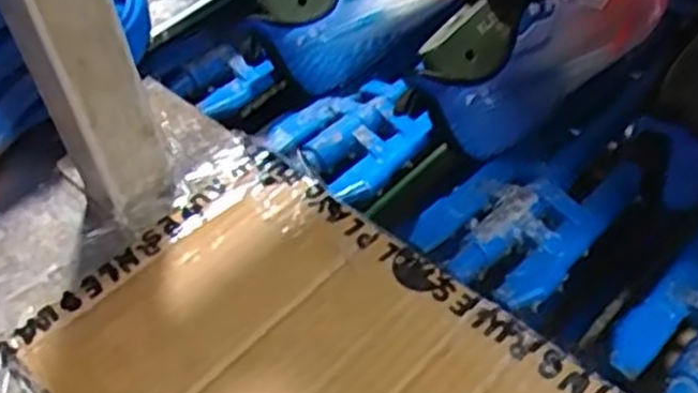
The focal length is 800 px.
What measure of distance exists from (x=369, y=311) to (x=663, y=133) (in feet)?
0.645

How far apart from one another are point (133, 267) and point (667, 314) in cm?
29.8

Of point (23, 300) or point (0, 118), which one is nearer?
point (23, 300)

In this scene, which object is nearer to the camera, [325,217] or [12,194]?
[325,217]

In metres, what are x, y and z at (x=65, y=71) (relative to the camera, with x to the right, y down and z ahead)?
(-0.140, -0.062, 0.404)

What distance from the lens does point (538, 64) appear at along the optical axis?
538 millimetres

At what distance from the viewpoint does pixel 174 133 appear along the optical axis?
524 mm

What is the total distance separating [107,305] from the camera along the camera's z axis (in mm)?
435

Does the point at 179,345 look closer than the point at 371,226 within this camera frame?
Yes

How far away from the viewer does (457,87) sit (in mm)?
527

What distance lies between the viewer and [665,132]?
1.481ft

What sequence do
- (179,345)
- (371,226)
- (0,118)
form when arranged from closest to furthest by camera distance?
1. (179,345)
2. (371,226)
3. (0,118)

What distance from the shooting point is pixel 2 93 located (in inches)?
19.83

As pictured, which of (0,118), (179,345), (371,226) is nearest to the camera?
(179,345)

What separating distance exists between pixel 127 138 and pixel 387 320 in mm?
170

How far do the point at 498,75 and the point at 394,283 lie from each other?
0.583 ft

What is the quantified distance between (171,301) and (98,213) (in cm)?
8.5

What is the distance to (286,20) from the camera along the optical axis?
1.955ft

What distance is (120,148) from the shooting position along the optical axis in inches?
17.30

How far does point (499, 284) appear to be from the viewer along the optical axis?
47.6 cm

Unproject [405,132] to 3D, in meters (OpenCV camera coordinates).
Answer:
(0.041, -0.046, 0.576)

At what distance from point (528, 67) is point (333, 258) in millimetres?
199

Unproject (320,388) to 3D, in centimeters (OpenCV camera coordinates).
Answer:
(-1.4, 9.3, 39.4)
